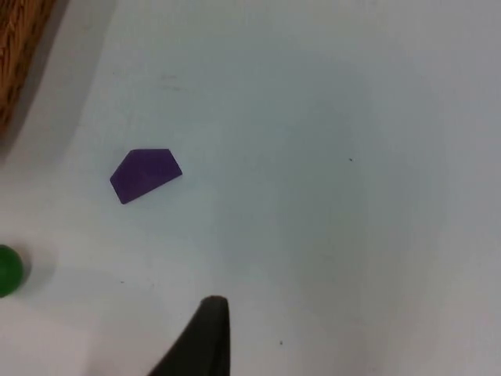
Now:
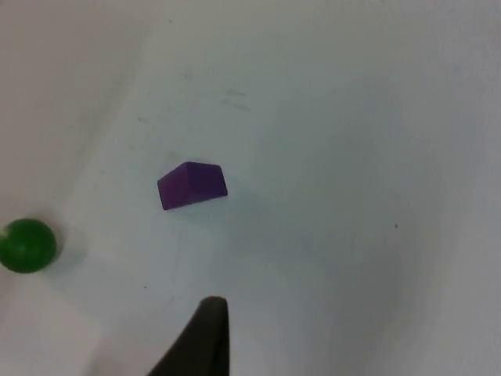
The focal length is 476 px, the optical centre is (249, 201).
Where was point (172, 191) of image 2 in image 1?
[127, 183]
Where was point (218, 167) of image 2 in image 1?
[167, 150]
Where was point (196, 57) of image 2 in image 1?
[120, 57]
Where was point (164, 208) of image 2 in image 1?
[122, 202]
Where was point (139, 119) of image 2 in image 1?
[78, 127]
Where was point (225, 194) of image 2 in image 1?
[180, 174]
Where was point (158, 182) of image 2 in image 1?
[110, 179]
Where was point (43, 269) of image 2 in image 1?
[14, 291]
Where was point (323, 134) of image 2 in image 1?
[260, 96]
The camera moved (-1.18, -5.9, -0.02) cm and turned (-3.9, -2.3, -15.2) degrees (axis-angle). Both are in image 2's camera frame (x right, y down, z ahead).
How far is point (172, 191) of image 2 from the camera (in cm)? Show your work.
Same point in image 1: (127, 183)
Lens distortion: small
With the camera's turn undone = (127, 183) rotated by (3.9, 2.3, 15.2) degrees = (159, 122)
Shift in y = 122 - 191 = -69 px
Pixels from centre = 122 - 201 = -79 px
Depth = (focal length · move down - pixels from centre · move ahead) / shift = (476 · (-5.9) - (-79) · (-0.02)) / (-69) = (-2808.4 - 1.58) / (-69) = -2809.98 / (-69) = 40.7 cm
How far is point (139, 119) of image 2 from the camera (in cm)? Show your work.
Same point in image 1: (78, 127)
Lens distortion: small
With the camera's turn undone = (78, 127) rotated by (3.9, 2.3, 15.2) degrees = (126, 55)
Shift in y = 55 - 119 = -64 px
Pixels from centre = 55 - 201 = -146 px
Depth = (focal length · move down - pixels from centre · move ahead) / shift = (476 · (-5.9) - (-146) · (-0.02)) / (-64) = (-2808.4 - 2.92) / (-64) = -2811.32 / (-64) = 43.9 cm
